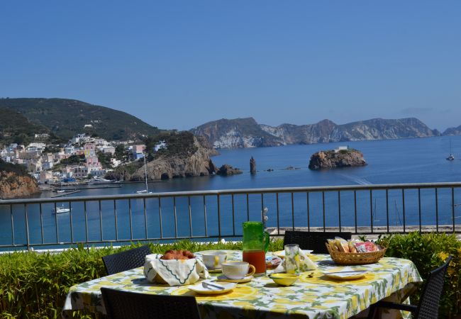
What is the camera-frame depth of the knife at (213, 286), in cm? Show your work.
Opposite edges: (202, 286), (224, 287)
True size across the line of sight: about 11.7 cm
Size in the image = sqrt((224 - 202)^2 + (287 - 286)^2) = 22 px
Focal length: about 590 px
Distance from the camera = focal length * true size / size in the image = 590 * 11.7 / 22 = 313.8 cm
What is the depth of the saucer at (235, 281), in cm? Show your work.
Opposite edges: (216, 278), (252, 279)
True size across the line of sight: about 20.0 cm
Size in the image = sqrt((252 - 216)^2 + (279 - 278)^2) = 36 px
Distance from the camera = focal length * true size / size in the image = 590 * 20.0 / 36 = 327.8 cm
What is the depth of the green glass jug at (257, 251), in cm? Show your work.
Opposite edges: (256, 221), (256, 274)
True size across the line of sight: about 31.6 cm
Size in the image = 274 - 221 = 53 px
Distance from the camera = focal length * true size / size in the image = 590 * 31.6 / 53 = 351.8 cm
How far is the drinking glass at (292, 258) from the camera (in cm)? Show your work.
Opposite edges: (292, 243), (292, 273)
True size across the line of sight: about 17.8 cm
Size in the image = 273 - 243 = 30 px
Distance from the camera = focal length * true size / size in the image = 590 * 17.8 / 30 = 350.1 cm
